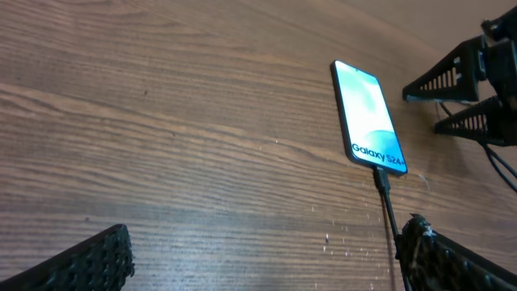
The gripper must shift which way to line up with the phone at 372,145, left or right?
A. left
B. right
B
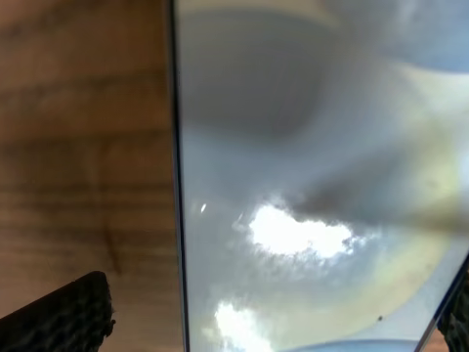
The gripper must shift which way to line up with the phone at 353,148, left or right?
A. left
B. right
B
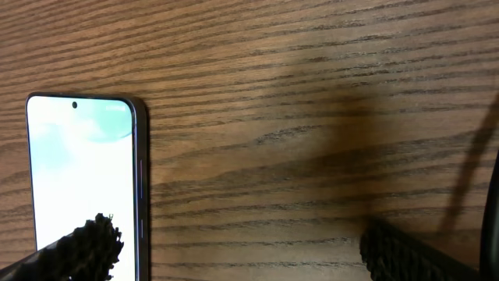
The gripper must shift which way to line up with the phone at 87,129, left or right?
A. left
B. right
A
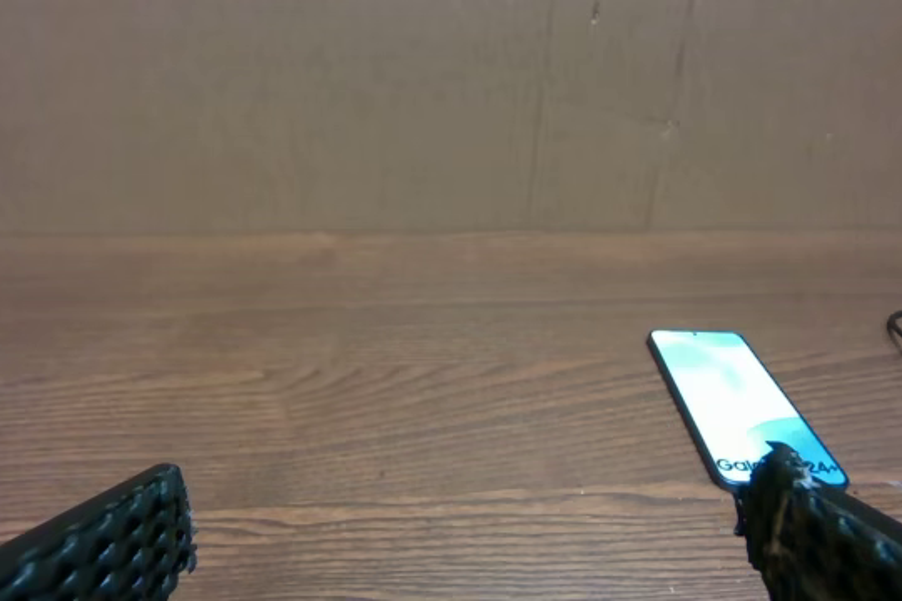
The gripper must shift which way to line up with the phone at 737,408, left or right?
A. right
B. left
A
